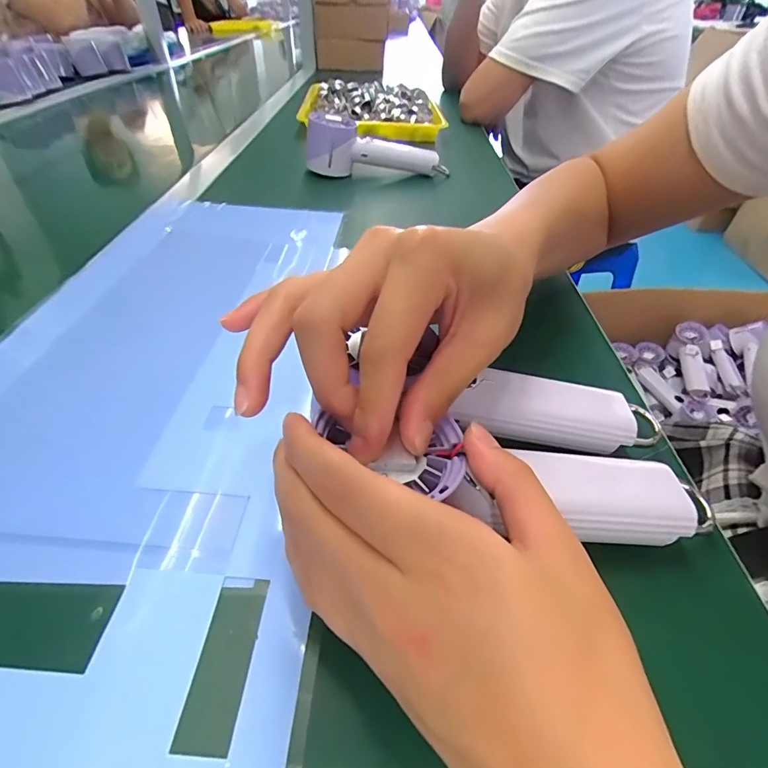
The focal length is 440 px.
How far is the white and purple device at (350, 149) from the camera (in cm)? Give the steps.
Opposite edges: (306, 141), (446, 171)
Actual span ≈ 19.4 cm
Apparent span = √((446 - 306)² + (171 - 141)²) = 143 px
Distance = focal length · actual span / apparent span = 440 · 19.4 / 143 = 59.7 cm
